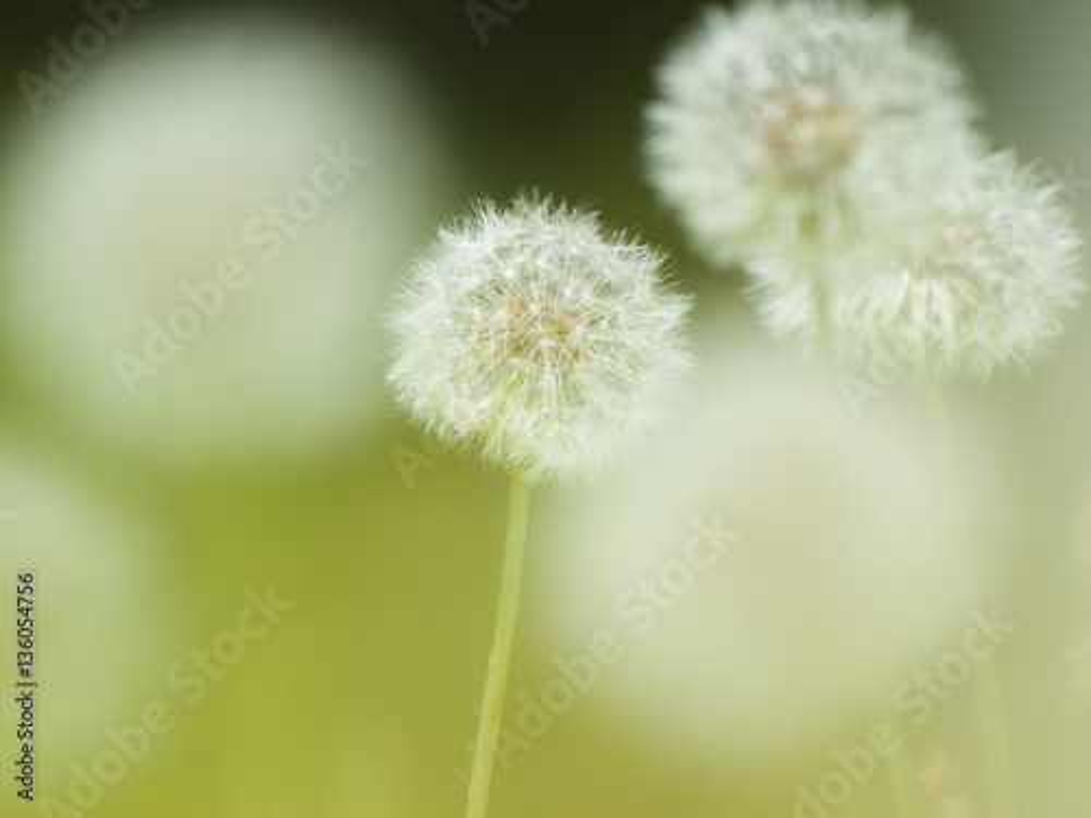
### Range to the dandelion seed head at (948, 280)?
22.9 cm.

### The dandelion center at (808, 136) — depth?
21.7 cm.

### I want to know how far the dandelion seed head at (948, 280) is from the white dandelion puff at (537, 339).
5.9 cm.

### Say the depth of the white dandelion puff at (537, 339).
23.2 cm.

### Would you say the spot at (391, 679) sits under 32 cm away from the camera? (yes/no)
Yes.

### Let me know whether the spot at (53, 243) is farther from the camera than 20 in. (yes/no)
No.

